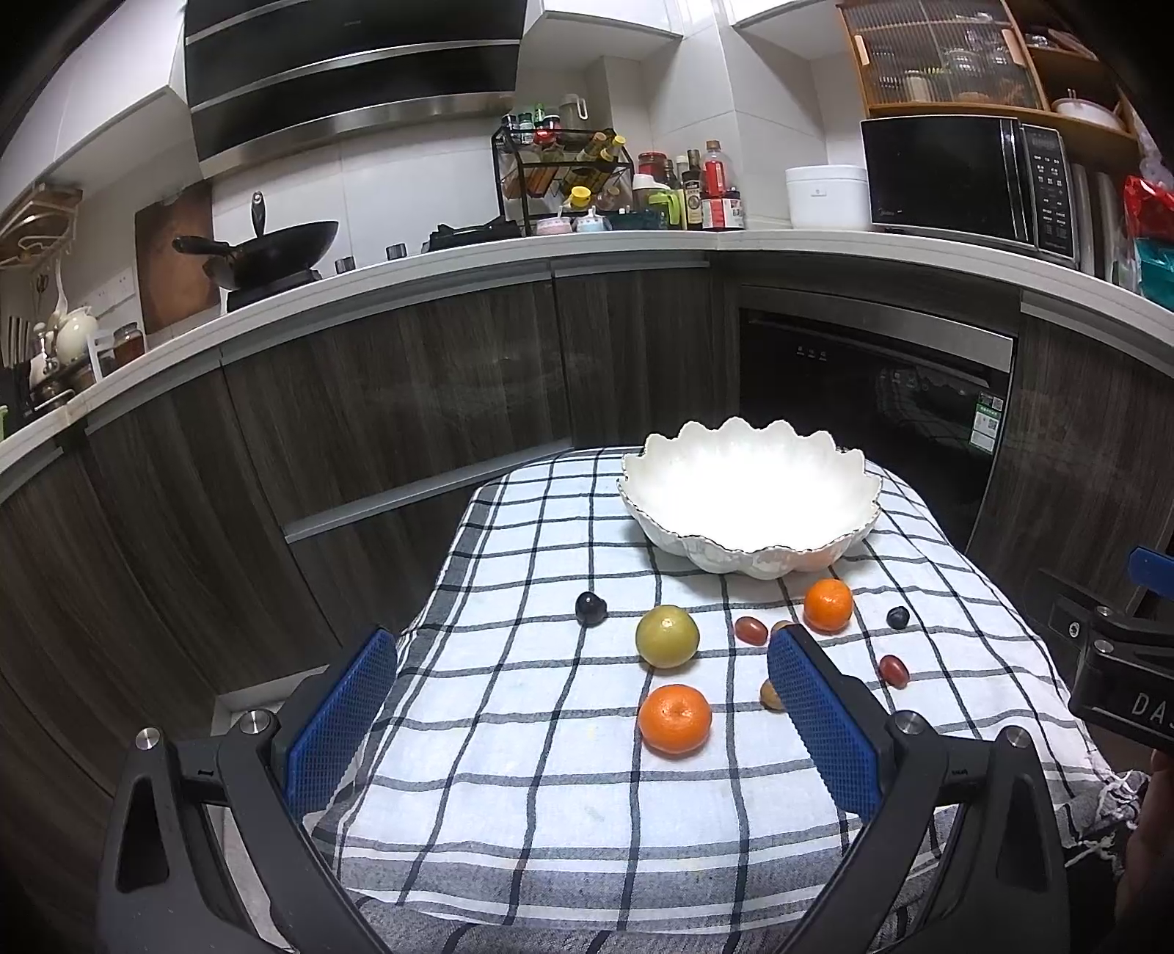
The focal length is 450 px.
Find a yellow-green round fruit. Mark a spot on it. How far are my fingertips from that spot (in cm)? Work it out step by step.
Where the fingertips would meet: at (579, 617), depth ≈ 13.1 cm
Yellow-green round fruit: at (666, 630), depth ≈ 31.1 cm
Ahead = object depth − fingertip depth = 31.1 − 13.1 = 18.0 cm
Right of the fingertips ≈ 6.2 cm
Down from the fingertips ≈ 5.9 cm
Distance = √(ahead² + right² + down²) = √(18.0² + 6.2² + 5.9²) = 19.9 cm
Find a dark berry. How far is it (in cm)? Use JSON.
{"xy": [588, 607], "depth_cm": 37.2}
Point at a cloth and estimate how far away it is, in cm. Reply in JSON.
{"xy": [503, 789], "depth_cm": 24.5}
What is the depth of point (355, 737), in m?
0.079
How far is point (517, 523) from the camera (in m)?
0.529
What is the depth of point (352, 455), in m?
0.705
